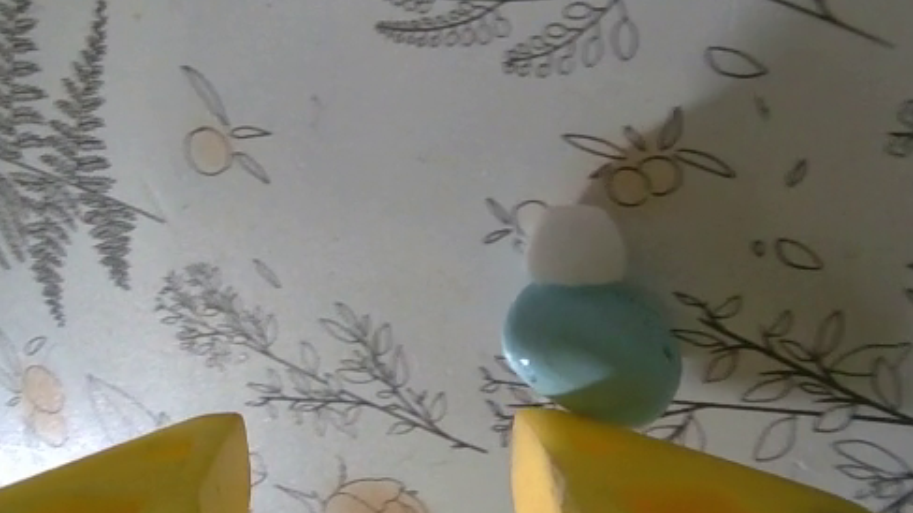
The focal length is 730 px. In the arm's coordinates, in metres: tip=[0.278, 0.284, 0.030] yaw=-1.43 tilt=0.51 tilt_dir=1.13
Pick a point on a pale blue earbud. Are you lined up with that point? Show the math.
Pale blue earbud: pixel (588, 339)
Spot straight below the gripper: (428, 392)
Error right in the picture ≈ 0.024 m
Error up in the picture ≈ 0.015 m
Picture right, in the arm's axes = (cos(yaw), sin(yaw)) = (cos(-1.43), sin(-1.43)) = (0.140, -0.990)
Picture up, in the arm's axes = (-sin(yaw), cos(yaw)) = (0.990, 0.140)
Move = error right × picture right + error up × picture up = 0.024 × (0.140, -0.990) + 0.015 × (0.990, 0.140) = (0.018, -0.022) m
Goal = tip + move = (0.278, 0.284) + (0.018, -0.022) = (0.296, 0.262) m
Distance to move = √(0.018² + (-0.022)²) = 0.028 m
Lined up (within 0.02 m)? 0.028 ≥ 0.02, so no
